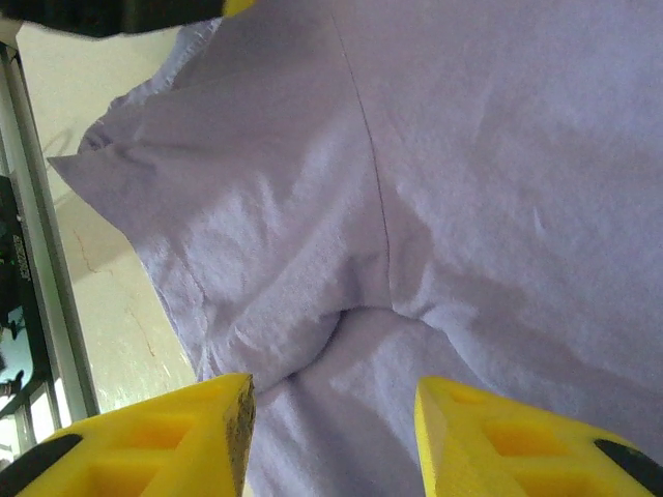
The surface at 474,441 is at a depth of 6.4 centimetres.
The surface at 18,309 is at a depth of 29.3 centimetres.
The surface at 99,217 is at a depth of 27.1 centimetres.
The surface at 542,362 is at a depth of 12.8 centimetres.
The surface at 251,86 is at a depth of 22.0 centimetres.
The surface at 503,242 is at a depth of 14.0 centimetres.
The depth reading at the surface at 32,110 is 35.4 centimetres.
